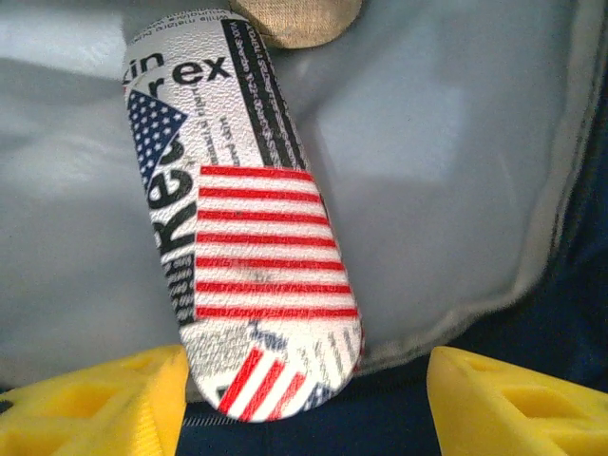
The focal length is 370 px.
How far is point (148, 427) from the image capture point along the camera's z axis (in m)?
0.073

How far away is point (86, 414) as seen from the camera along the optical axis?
0.072 m

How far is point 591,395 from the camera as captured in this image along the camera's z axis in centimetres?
6.7

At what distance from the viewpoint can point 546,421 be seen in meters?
0.060

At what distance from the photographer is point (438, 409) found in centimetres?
8.7

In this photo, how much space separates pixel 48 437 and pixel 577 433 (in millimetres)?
83

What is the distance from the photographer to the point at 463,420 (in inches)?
2.90

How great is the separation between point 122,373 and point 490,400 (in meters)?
0.071

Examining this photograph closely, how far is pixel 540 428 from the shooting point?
0.058 metres

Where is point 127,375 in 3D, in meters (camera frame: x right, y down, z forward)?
(-0.036, 0.030, 0.074)

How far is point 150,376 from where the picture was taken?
7.5 centimetres

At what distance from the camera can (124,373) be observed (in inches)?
2.95

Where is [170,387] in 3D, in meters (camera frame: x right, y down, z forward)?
(-0.031, 0.037, 0.083)

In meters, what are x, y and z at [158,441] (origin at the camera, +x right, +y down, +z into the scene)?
(-0.031, 0.045, 0.077)
